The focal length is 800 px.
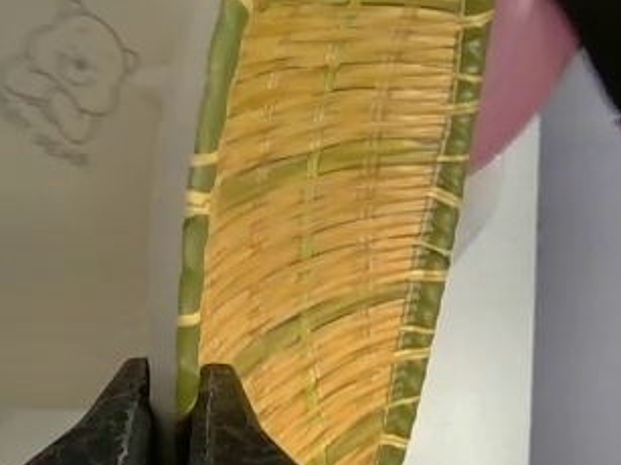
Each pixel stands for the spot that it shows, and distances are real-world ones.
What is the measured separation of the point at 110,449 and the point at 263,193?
0.101 meters

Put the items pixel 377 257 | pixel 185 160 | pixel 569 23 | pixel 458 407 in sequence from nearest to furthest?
pixel 185 160 → pixel 377 257 → pixel 569 23 → pixel 458 407

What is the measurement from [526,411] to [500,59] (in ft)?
1.661

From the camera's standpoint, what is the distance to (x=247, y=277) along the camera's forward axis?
0.192 m

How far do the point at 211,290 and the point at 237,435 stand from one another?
0.082 meters

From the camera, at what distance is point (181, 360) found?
4.58 inches

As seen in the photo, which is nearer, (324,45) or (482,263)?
(324,45)

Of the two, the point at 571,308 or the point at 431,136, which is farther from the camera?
the point at 571,308

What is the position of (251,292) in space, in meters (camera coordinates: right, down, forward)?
(-0.015, 0.015, 0.195)

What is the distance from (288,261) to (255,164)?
33 mm

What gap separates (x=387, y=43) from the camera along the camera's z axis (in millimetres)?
212

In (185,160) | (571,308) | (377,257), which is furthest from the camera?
(571,308)

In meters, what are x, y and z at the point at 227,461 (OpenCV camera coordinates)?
(-0.010, 0.027, 0.092)

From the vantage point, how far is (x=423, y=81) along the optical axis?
0.228 metres

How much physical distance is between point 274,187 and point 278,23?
3.7 cm

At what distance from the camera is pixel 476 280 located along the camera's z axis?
26.69 inches

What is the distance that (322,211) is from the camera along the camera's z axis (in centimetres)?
21.2

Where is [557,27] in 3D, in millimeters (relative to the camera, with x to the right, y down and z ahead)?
(97, -81, 336)

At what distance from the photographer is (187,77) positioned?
10.9 centimetres

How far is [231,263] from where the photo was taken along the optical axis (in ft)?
0.600

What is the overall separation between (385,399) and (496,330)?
1.581 feet

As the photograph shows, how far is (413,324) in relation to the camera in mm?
251
